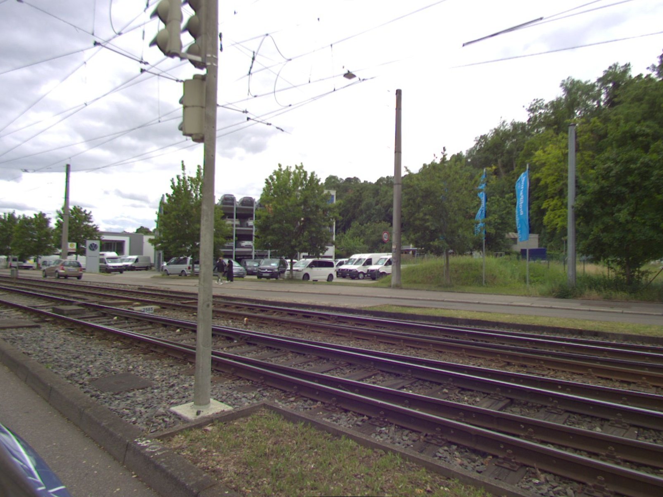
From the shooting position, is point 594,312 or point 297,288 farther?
point 297,288

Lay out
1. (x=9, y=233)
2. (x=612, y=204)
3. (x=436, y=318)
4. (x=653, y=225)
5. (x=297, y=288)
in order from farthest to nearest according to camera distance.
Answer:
(x=9, y=233) > (x=297, y=288) > (x=612, y=204) > (x=653, y=225) > (x=436, y=318)

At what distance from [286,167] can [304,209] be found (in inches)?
136

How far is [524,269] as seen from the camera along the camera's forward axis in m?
26.4

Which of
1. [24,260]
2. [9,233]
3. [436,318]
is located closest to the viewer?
[436,318]

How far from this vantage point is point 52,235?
196ft

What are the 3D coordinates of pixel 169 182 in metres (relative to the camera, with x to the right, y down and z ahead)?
(-14.09, -5.59, 36.79)

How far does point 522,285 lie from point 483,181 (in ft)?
21.5

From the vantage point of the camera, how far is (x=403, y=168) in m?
24.6

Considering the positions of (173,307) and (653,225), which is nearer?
(173,307)

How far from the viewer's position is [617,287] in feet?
58.1

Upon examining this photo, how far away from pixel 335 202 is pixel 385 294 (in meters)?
11.4

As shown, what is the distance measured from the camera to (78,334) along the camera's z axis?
29.2 ft

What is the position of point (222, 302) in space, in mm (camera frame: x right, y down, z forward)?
(-3913, 1890, 15201)

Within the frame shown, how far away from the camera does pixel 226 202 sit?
53687 millimetres

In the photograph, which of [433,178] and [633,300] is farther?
[433,178]

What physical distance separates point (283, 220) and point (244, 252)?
26880mm

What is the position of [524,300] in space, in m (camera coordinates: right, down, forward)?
(8.23, 2.17, 17.22)

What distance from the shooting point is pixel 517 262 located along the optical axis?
95.1 ft

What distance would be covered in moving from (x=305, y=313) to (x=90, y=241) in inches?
1984

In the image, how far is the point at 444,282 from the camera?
84.3 feet

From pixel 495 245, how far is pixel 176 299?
1230 inches

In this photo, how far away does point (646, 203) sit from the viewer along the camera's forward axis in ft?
56.0
